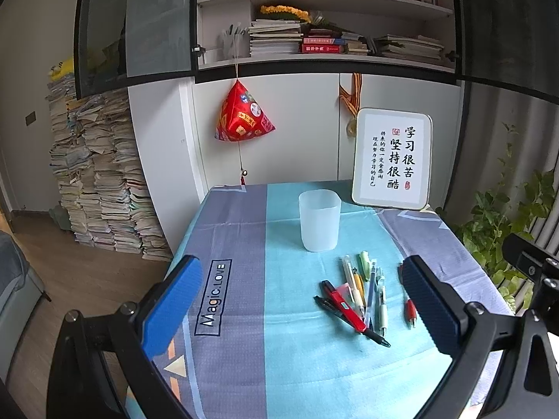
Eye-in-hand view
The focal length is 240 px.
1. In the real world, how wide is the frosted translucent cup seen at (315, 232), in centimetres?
About 6.7cm across.
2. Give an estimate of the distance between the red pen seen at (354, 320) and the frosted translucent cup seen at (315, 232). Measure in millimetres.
About 175mm, straight-line.
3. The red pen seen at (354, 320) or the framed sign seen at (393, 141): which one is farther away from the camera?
The framed sign sits farther back.
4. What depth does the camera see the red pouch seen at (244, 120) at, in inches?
About 26.1in.
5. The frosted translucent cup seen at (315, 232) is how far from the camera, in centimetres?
Estimated at 40.9cm.
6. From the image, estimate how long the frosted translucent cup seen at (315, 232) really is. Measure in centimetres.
Best guess, 11.3cm.
